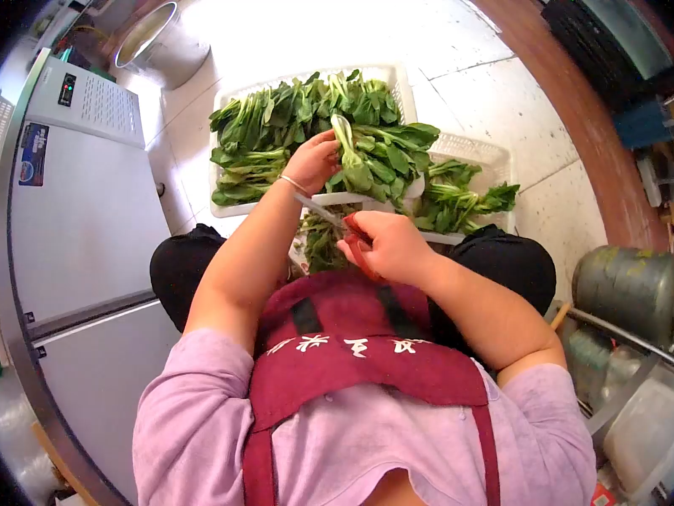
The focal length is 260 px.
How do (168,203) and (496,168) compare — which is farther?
(168,203)

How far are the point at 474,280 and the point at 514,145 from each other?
0.799m

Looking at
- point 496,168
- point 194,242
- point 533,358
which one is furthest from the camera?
point 496,168

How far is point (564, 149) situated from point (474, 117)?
467 millimetres

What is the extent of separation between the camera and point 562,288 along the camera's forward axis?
734 mm

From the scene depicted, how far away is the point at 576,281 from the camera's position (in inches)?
27.16

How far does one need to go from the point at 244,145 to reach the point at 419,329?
1.632ft

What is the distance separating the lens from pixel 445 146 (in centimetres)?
71.2

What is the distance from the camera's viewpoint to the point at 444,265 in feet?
0.935

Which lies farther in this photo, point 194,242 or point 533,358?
point 194,242

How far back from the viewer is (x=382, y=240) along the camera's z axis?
0.280 m

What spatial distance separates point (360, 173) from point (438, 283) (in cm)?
19.5

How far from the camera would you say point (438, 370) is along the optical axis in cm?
20.2

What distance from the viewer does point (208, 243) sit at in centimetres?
49.4

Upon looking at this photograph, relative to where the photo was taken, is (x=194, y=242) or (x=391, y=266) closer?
(x=391, y=266)

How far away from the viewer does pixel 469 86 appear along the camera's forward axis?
2.479 feet

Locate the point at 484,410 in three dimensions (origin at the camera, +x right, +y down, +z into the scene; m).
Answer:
(0.126, 0.135, 0.167)

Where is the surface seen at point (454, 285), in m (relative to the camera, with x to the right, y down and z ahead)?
(0.132, 0.035, 0.269)

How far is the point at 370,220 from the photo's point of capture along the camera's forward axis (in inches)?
11.58

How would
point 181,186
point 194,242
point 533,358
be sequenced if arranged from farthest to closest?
point 181,186 → point 194,242 → point 533,358

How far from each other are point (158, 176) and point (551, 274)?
52.77 inches

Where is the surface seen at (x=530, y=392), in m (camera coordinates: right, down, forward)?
(0.206, 0.147, 0.188)

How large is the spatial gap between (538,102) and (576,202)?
1.513 ft
